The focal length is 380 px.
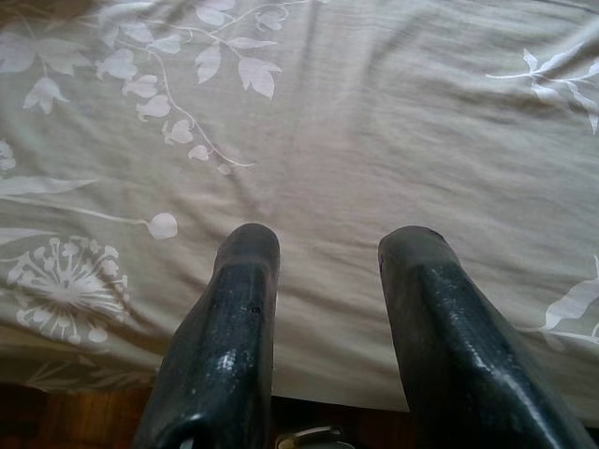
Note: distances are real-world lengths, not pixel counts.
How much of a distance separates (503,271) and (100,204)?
30.4 centimetres

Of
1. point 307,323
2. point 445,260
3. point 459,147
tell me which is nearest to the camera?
point 445,260

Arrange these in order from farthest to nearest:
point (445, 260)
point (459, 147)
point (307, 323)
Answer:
point (459, 147), point (307, 323), point (445, 260)

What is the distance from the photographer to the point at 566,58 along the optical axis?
34.1 cm

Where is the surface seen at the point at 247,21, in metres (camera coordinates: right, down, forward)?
(-0.047, -0.174, 0.326)

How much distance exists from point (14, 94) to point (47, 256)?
0.133 m

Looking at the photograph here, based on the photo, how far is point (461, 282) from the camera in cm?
6.9

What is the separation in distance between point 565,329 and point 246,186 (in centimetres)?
25.9

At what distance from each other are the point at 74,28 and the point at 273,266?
334 millimetres

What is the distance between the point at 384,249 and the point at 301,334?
186mm

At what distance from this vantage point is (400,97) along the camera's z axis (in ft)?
1.044

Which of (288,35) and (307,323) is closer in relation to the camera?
(307,323)

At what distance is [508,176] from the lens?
30.4cm

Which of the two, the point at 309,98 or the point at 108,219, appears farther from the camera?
the point at 309,98

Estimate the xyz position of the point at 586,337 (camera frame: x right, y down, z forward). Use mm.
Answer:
(209, 84, 275)

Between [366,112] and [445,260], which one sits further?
[366,112]

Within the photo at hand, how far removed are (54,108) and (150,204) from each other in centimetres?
11.0

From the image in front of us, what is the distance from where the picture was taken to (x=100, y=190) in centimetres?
28.1

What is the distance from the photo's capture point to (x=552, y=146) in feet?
1.031

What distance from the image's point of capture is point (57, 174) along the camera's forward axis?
11.05 inches

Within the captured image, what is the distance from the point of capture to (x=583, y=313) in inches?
10.97

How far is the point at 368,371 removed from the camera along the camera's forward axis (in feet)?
0.900

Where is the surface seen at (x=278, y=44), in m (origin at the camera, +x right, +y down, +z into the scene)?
(-0.020, -0.153, 0.323)
